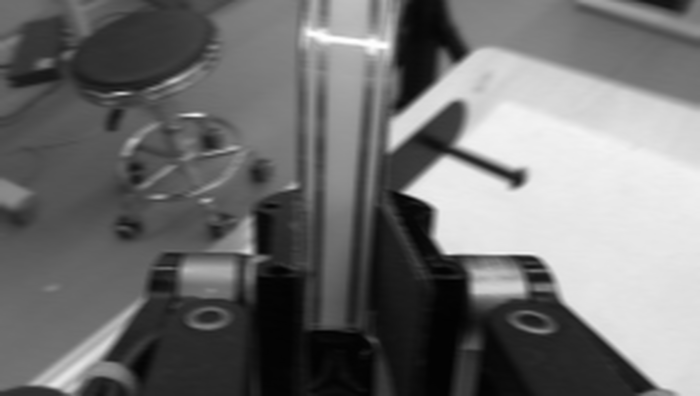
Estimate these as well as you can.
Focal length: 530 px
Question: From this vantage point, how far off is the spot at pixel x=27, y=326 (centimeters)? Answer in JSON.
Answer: {"estimate_cm": 106.3}

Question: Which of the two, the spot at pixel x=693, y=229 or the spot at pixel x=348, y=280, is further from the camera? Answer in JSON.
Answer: {"estimate": "spot at pixel x=693, y=229"}

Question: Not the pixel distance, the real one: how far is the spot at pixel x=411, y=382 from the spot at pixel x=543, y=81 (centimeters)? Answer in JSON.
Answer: {"estimate_cm": 57.1}

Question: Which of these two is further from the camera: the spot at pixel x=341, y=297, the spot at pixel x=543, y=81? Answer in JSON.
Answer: {"estimate": "spot at pixel x=543, y=81"}

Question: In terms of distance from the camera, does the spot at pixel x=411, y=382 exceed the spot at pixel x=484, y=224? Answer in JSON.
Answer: {"estimate": false}

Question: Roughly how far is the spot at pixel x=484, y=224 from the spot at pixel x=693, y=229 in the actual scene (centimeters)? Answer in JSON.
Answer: {"estimate_cm": 15.6}

